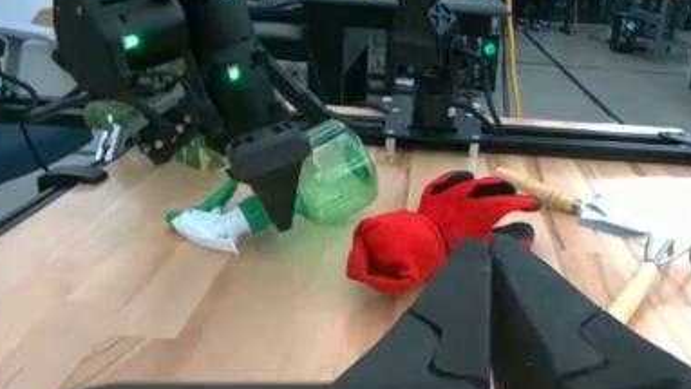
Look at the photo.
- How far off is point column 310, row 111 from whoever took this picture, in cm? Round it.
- 76 centimeters
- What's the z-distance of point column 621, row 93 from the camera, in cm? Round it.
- 482 centimeters
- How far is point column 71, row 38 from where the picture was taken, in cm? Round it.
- 41 centimeters
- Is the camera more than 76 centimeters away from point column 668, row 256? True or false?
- False
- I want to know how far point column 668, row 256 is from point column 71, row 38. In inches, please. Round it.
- 19 inches
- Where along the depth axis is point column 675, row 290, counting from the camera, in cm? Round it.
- 44 centimeters
